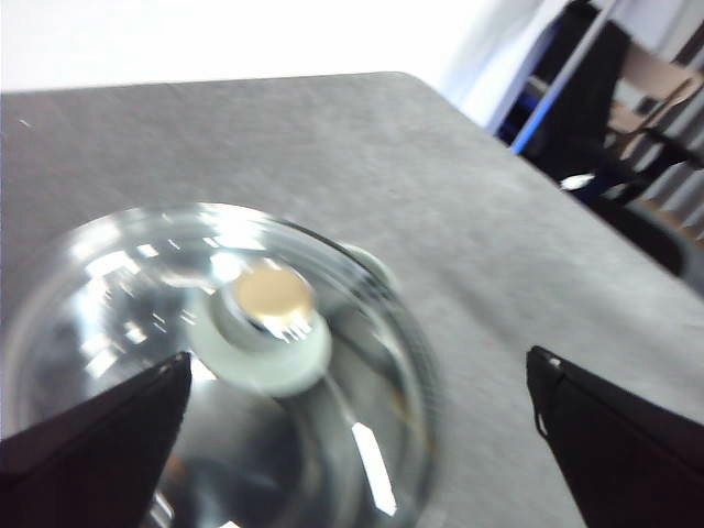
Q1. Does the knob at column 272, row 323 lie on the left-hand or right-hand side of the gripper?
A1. left

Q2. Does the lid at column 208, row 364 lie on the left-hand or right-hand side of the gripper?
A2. left

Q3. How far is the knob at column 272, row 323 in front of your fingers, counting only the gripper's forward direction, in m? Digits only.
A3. 0.094

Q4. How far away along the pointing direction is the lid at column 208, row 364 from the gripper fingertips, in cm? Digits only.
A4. 9.4

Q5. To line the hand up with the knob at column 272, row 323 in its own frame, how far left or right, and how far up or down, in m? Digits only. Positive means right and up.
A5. [-0.041, -0.036]

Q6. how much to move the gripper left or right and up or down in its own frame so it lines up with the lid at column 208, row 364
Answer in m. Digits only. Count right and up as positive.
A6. [-0.073, -0.058]

